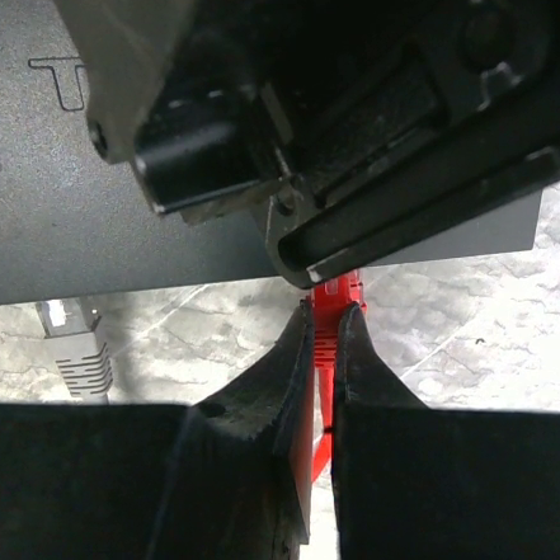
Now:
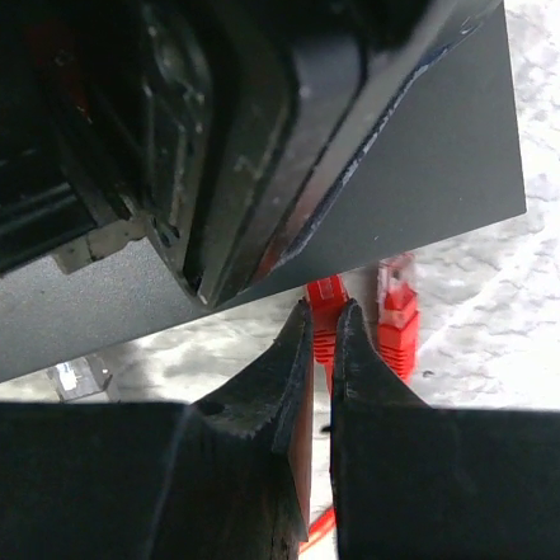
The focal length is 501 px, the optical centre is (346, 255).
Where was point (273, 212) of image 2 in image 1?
moved
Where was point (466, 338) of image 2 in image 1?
[522, 314]
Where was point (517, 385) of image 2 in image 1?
[554, 366]
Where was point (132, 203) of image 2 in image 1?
moved
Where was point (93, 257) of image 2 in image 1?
moved
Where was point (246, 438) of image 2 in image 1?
on the gripper
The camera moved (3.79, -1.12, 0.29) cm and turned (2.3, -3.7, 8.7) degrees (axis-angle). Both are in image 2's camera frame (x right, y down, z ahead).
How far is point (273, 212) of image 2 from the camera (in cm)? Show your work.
Match in image 1: it moved, so can't triangulate
Estimated depth ≈ 4.6 cm
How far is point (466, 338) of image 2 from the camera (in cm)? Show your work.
Match in image 1: (522, 314)
Lens distortion: small
Corrected for the turn = (522, 314) rotated by (-2.3, 3.7, -8.7) degrees = (569, 306)
Disparity in x = 569 − 466 = 103 px
Pixels from centre = 569 − 346 = 223 px
Depth = (focal length × move right − pixels from centre × move ahead) ÷ disparity = (501 × 3.79 − 223 × 0.29) ÷ 103 = (1898.79 − 64.67) ÷ 103 = 1834.12 ÷ 103 = 17.8 cm
